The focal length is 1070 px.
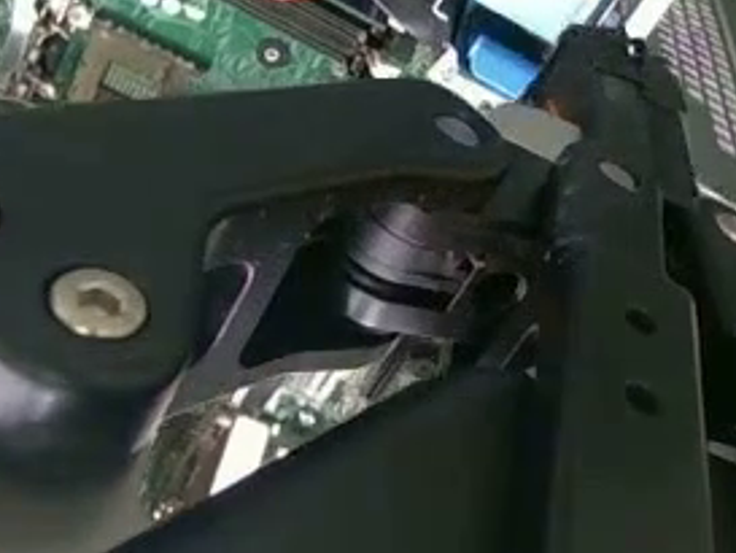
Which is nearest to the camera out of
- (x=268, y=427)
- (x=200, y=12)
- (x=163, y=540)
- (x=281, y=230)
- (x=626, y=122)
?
(x=163, y=540)

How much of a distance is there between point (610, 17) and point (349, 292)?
12.2cm

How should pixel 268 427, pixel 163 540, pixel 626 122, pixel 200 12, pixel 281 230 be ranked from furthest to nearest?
pixel 268 427, pixel 200 12, pixel 626 122, pixel 281 230, pixel 163 540

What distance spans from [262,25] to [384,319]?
28.2cm

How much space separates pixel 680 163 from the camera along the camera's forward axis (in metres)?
0.130

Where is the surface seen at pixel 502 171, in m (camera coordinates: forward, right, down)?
(0.112, 0.014, -0.011)

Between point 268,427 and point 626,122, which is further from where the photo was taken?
point 268,427

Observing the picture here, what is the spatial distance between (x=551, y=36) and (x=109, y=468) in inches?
6.11

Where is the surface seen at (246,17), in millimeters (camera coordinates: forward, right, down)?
(372, -41, -89)

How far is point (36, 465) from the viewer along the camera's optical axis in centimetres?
7.2

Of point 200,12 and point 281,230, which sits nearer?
point 281,230

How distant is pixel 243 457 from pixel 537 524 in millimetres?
422

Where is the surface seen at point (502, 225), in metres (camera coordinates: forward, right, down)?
(0.110, 0.014, -0.005)

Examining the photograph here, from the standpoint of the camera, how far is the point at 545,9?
8.06 inches

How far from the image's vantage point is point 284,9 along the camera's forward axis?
36.2 cm

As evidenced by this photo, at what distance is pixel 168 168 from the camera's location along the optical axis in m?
0.088

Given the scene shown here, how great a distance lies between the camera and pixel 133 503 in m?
0.078

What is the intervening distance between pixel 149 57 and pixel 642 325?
0.322 metres

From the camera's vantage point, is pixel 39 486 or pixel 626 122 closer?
pixel 39 486

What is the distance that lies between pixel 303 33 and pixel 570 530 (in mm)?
315

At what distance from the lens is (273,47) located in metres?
0.378

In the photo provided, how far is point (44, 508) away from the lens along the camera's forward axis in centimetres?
7.3

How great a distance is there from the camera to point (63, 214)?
0.079 metres
